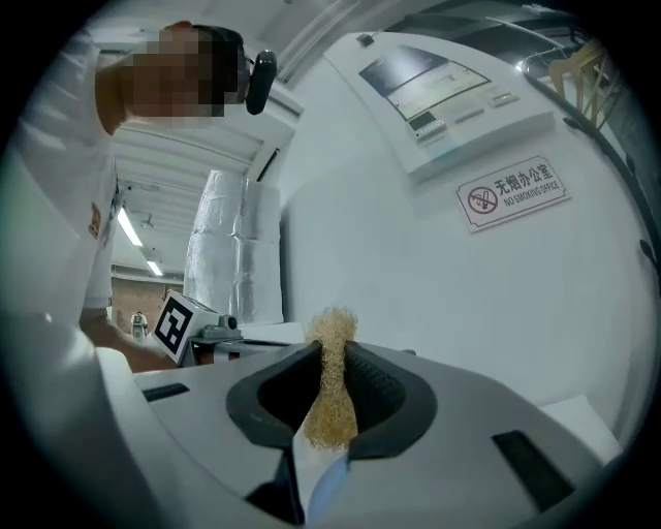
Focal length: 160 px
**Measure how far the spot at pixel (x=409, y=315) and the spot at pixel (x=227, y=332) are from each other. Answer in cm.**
Approximately 35.2 cm.

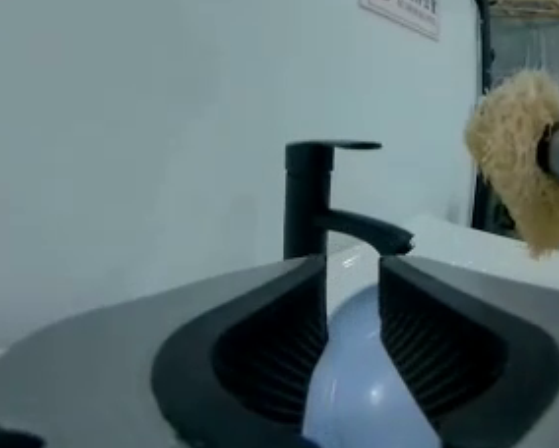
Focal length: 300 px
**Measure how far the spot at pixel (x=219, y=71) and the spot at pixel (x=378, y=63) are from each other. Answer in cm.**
Approximately 26.0 cm.

